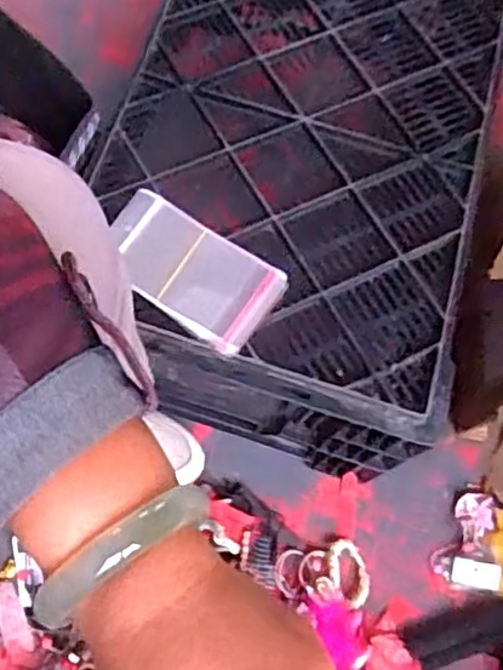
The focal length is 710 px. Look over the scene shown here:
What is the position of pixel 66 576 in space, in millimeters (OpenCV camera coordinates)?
(-63, 82, 225)

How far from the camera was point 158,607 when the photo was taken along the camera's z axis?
0.220 m

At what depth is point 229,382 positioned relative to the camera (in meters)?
0.667

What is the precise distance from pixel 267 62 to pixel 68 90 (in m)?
0.219

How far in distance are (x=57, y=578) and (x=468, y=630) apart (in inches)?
25.79

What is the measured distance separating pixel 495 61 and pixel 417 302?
0.314 m

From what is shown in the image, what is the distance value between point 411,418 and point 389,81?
38.1cm

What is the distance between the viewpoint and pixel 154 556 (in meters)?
0.229

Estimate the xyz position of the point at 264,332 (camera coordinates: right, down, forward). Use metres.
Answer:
(0.007, 0.000, 0.661)

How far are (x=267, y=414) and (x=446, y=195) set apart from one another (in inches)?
11.11

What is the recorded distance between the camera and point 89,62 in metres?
1.057

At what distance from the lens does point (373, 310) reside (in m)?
0.699

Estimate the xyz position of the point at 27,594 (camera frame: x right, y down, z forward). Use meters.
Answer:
(-0.231, 0.269, 0.681)

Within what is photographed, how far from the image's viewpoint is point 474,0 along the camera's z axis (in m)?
0.875

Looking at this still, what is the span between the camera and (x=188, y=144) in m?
0.748

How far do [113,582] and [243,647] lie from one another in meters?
0.046

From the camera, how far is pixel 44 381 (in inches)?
9.30

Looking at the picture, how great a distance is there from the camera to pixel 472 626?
30.37 inches
